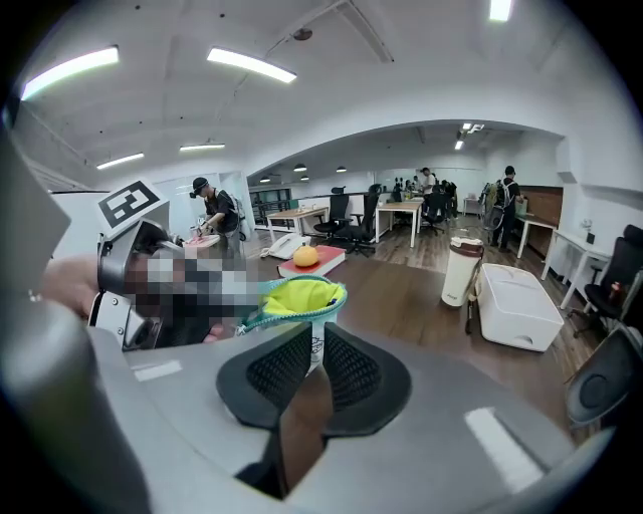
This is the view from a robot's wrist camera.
Prompt: Estimate depth: pixel (319, 237).
Response: roughly 3.38 m

Prompt: What depth would a depth sensor at the camera report for pixel (436, 204)?
Response: roughly 2.77 m

Prompt: Can you measure pixel (292, 189) to pixel (392, 292)?
Response: roughly 5.88 m

Prompt: At what distance from the camera does pixel (258, 129) appear?
Response: roughly 3.60 m

